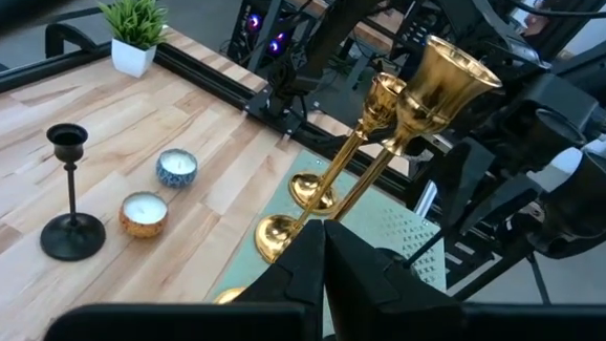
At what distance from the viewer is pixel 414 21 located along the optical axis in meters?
2.138

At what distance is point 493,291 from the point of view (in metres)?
2.131

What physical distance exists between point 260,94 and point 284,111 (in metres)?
0.074

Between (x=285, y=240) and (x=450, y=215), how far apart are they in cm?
15.5

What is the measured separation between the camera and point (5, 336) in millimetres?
326

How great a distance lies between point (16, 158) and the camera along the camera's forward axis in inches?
18.58

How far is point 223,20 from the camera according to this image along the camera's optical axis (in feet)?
12.070

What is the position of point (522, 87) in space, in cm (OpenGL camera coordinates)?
(22.5, 8.5, -35.2)

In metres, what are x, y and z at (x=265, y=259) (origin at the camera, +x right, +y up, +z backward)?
(-0.037, -0.088, -0.333)

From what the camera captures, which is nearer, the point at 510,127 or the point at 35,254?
the point at 510,127

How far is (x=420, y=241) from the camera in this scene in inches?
18.42

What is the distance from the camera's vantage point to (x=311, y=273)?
6.9 cm

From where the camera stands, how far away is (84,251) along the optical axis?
41.3 centimetres

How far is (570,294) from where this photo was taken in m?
2.458

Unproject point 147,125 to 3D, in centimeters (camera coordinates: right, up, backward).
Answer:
(-29.9, 8.6, -64.3)

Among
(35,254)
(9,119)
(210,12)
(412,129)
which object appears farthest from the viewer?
(210,12)

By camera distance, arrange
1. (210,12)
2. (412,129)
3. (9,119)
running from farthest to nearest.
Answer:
(210,12) → (9,119) → (412,129)

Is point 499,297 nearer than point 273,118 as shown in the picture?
No

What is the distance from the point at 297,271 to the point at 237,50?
9.985ft

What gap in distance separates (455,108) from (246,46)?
9.589ft

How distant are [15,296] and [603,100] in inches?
24.60

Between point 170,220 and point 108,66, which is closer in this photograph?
point 170,220

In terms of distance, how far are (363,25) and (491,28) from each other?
1.773m
